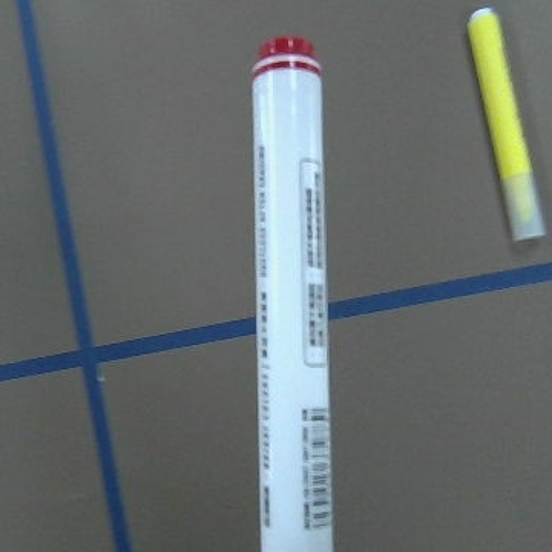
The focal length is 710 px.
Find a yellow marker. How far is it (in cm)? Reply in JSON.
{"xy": [485, 34], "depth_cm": 37.5}
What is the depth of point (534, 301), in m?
0.38
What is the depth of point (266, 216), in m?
0.15
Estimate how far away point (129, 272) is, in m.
0.41
